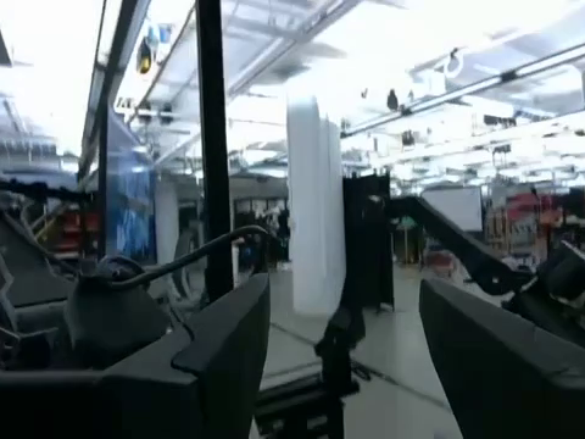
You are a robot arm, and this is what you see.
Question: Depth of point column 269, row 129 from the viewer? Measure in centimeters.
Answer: 480.2

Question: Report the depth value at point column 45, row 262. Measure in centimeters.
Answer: 43.4

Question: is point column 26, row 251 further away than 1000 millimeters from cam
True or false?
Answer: False.

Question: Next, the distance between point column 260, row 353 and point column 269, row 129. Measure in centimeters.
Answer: 484.4

